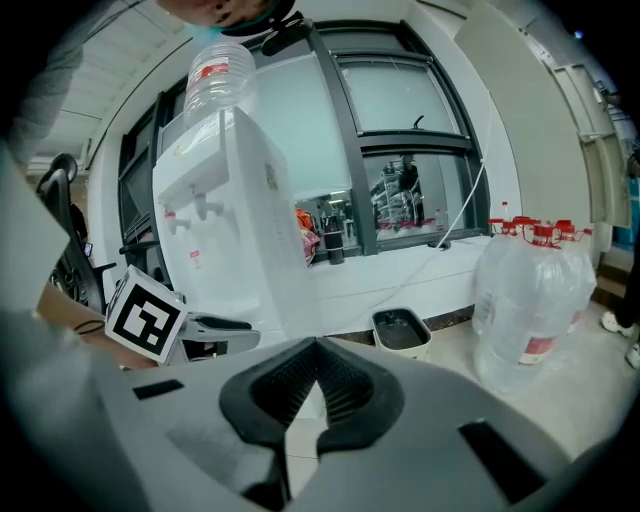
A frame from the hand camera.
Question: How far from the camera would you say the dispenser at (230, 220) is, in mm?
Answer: 256 mm, roughly.

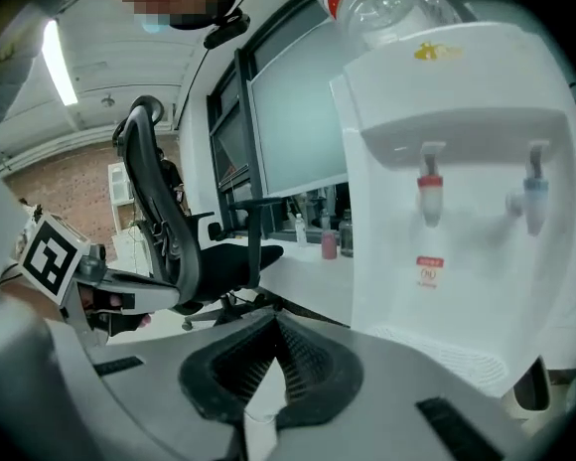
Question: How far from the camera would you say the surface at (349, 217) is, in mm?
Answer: 674 mm, roughly.

